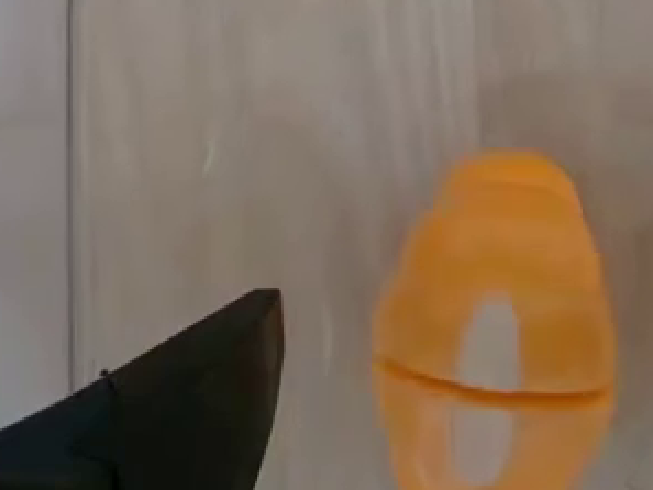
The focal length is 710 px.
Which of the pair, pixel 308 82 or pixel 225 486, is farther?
pixel 308 82

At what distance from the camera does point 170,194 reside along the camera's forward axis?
152 millimetres

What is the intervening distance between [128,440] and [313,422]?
90mm

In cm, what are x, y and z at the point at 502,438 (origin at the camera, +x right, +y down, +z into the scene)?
(2.7, 2.9, 10.8)

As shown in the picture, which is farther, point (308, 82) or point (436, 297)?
point (308, 82)

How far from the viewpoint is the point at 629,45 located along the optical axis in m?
0.12

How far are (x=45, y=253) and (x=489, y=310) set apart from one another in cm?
10.1

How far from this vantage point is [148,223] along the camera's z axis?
0.506 ft

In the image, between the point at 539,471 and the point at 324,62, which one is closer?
the point at 539,471

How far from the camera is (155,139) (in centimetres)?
15.1

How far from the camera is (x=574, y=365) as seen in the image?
109mm

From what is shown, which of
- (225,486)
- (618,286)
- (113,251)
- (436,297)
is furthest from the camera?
(113,251)

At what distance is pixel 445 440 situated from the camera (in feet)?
0.36

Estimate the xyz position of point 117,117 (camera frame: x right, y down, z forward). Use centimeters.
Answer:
(-4.3, -2.7, 15.2)

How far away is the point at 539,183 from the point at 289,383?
68 millimetres

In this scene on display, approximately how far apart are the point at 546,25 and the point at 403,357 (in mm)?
67

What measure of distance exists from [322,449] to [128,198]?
0.07 m

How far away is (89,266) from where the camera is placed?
0.522 feet

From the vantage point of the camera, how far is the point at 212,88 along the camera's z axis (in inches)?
5.76

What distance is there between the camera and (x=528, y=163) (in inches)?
4.79

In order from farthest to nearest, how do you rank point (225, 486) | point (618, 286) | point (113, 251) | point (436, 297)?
point (113, 251)
point (618, 286)
point (436, 297)
point (225, 486)

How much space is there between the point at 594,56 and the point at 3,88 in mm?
122

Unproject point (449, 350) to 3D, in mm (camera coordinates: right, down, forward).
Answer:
(19, 16, 109)
